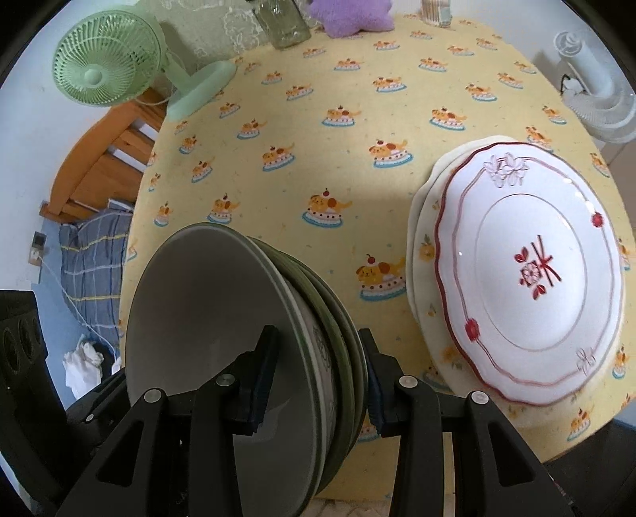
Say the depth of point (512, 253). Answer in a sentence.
It's about 12.8cm away.
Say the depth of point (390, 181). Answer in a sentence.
It's about 19.4cm away.
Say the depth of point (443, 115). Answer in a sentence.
It's about 19.0cm away.
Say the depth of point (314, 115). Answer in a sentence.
It's about 23.8cm away.
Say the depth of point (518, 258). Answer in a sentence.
It's about 12.6cm away.
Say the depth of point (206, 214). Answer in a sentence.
It's about 25.3cm away.
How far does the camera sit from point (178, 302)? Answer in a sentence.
It's roughly 12.0cm from the lens.
